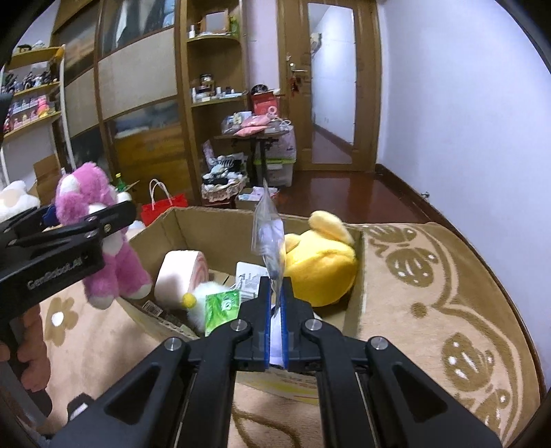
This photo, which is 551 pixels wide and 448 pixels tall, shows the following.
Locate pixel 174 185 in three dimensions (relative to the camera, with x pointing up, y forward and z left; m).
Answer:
(0.304, 1.358, 0.703)

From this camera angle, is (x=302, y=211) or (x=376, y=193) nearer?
(x=302, y=211)

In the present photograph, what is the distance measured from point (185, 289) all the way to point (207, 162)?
1.26m

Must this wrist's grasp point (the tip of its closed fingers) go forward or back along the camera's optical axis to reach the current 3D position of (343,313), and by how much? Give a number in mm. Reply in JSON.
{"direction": "forward", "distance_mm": 102}

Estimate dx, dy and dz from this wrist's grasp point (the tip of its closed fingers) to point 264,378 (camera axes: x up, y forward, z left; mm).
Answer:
(-65, -10, 8)

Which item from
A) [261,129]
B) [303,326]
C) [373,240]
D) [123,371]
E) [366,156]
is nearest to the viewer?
[303,326]

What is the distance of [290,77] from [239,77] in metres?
0.50

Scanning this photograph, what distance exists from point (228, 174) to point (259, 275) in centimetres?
108.7

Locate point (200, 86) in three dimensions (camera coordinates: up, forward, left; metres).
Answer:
(0.911, 1.081, 0.474)

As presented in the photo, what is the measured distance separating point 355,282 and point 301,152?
5.886ft

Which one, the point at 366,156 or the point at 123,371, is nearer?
the point at 123,371

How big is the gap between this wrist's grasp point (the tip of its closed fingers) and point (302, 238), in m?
0.07

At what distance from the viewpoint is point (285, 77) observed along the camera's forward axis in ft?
4.61

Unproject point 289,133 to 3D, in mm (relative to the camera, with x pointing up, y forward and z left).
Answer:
(638, 1330, -98)

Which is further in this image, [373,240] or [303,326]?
[373,240]

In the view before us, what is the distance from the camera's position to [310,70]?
1.39 metres

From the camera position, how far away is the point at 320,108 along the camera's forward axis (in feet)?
5.36

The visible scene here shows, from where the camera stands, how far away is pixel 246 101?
1.26 metres

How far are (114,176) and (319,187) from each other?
1.61 meters

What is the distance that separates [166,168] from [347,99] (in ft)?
5.22

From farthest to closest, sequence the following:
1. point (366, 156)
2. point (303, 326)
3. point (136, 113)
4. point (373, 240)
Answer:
point (366, 156), point (136, 113), point (373, 240), point (303, 326)

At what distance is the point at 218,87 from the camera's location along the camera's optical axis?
3.779 ft

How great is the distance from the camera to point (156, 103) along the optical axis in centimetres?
98.8

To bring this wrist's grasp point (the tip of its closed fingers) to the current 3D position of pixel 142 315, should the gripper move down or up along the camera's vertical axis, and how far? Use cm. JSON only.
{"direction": "down", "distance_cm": 3.6}

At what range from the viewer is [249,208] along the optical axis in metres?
1.22

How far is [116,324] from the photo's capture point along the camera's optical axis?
0.719 feet

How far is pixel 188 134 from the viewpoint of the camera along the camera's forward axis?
3.618 feet
